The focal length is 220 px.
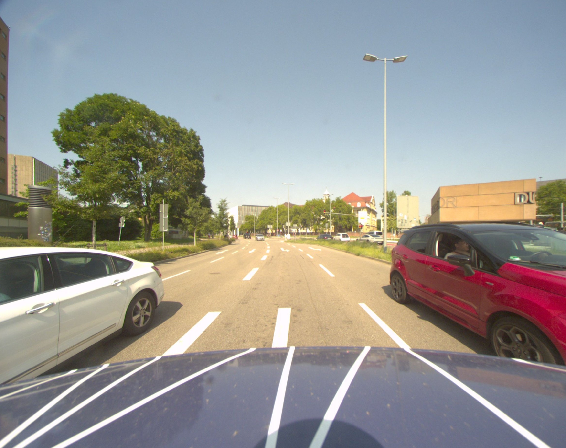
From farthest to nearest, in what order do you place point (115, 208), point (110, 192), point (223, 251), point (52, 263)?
1. point (223, 251)
2. point (115, 208)
3. point (110, 192)
4. point (52, 263)

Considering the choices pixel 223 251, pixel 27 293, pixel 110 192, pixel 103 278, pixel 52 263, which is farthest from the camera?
pixel 223 251

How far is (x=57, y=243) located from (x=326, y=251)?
61.1 ft

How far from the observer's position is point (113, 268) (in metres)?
3.49

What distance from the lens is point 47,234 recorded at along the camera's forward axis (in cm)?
1378

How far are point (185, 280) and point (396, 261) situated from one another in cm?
750

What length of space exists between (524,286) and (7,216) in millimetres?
33864

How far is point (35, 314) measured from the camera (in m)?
2.26

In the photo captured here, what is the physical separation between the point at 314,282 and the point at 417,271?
4073mm

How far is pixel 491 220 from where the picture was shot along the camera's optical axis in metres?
26.1

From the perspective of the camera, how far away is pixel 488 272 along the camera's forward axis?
3.26 metres

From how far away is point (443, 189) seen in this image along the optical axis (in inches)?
1132

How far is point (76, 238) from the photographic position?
29.6 meters

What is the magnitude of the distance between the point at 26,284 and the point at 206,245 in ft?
73.3

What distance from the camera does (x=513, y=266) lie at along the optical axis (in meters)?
3.24

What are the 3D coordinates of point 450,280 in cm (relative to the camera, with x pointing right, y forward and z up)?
(232, 294, -78)

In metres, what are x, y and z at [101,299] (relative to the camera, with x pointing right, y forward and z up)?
(-2.33, 2.93, -0.98)

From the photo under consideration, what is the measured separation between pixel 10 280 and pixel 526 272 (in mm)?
6240

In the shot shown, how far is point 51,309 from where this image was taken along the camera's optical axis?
239 centimetres

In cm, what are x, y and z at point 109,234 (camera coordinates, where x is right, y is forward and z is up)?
(-2688, 3574, -168)

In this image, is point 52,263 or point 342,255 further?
point 342,255

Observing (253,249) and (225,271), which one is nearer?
(225,271)

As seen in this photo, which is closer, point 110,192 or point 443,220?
point 110,192
